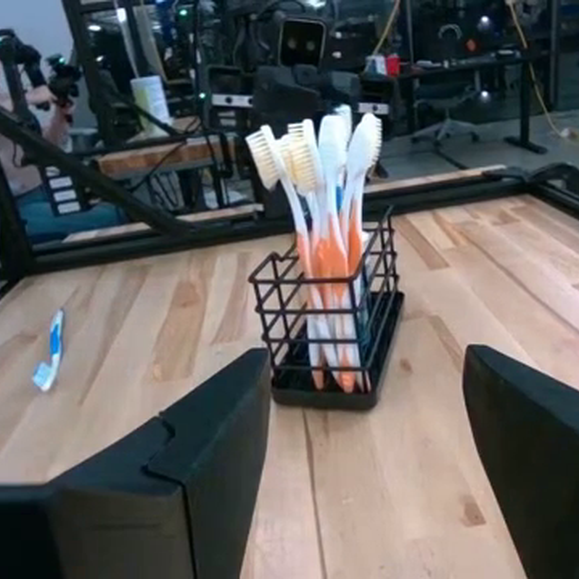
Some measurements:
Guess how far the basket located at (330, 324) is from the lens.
Around 34.3 centimeters
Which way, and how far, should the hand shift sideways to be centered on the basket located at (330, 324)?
Left 0.8 centimeters
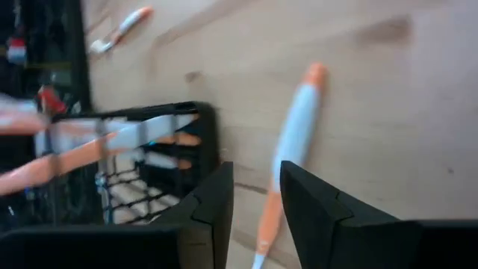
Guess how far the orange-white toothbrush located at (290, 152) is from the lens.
Around 13.3 centimeters
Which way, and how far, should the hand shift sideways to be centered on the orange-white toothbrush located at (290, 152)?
Right 1.9 centimeters
